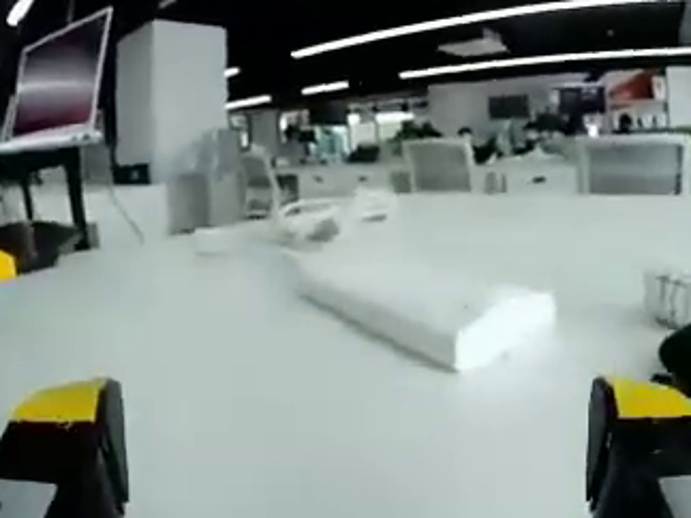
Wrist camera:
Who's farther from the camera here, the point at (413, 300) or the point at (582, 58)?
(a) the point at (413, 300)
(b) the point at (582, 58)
(b)
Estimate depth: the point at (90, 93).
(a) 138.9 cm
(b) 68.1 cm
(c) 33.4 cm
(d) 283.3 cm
(b)
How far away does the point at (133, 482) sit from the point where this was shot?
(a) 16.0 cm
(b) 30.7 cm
(a)
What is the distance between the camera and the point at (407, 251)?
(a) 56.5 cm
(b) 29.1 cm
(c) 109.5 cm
(a)
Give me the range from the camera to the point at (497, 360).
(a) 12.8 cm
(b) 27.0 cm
(b)
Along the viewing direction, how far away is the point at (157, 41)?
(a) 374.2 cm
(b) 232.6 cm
(a)
